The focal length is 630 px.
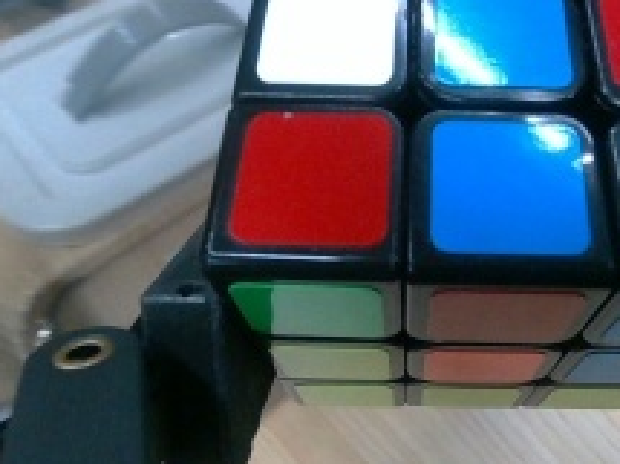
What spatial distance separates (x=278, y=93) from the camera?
7.3 cm

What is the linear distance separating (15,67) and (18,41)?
0.063 ft

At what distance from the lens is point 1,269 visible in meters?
0.33

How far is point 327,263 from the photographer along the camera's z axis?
0.06m

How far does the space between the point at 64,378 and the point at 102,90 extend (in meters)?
0.34

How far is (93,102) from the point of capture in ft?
1.25

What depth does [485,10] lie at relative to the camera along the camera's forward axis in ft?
0.25

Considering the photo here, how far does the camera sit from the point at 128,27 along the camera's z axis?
37.7 centimetres

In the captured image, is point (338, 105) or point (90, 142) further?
point (90, 142)

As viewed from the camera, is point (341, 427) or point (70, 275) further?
point (70, 275)

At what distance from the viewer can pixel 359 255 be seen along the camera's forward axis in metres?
0.06

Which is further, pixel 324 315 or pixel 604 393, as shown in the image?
pixel 604 393

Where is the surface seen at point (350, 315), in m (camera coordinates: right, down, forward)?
(0.005, 0.010, 0.072)

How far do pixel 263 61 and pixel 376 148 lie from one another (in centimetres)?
1.8

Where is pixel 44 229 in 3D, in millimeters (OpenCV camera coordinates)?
(-129, -2, 332)

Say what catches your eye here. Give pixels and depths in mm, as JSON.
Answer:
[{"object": "scrambled colour cube", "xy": [506, 131], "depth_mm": 68}]

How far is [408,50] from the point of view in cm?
7.5

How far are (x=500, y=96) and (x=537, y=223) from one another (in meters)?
0.02
